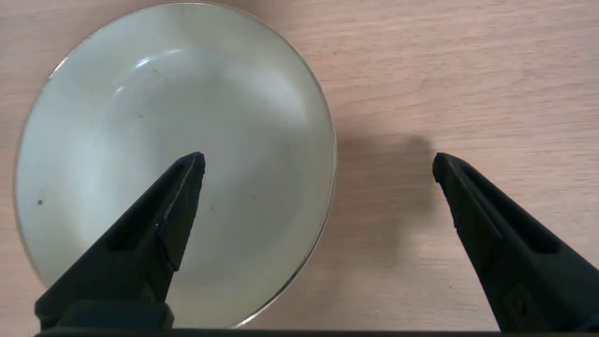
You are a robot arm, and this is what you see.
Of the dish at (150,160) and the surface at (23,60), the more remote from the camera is the surface at (23,60).
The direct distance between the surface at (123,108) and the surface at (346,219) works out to 134 mm.
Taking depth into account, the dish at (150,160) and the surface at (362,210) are 116 mm apart.
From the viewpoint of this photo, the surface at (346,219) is 152 mm away.
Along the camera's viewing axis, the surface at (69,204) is 151 mm out.
